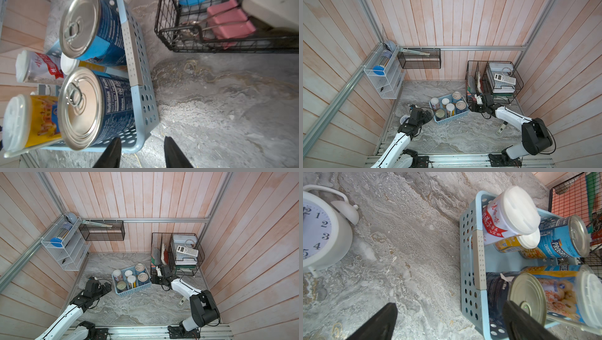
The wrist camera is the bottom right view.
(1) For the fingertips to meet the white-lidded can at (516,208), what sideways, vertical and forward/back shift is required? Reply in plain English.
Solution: Approximately 86 mm to the right, 57 mm up and 84 mm forward.
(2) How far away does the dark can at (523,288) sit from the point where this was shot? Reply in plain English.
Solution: Close to 144 mm.
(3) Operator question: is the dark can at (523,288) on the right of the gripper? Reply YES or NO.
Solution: YES.
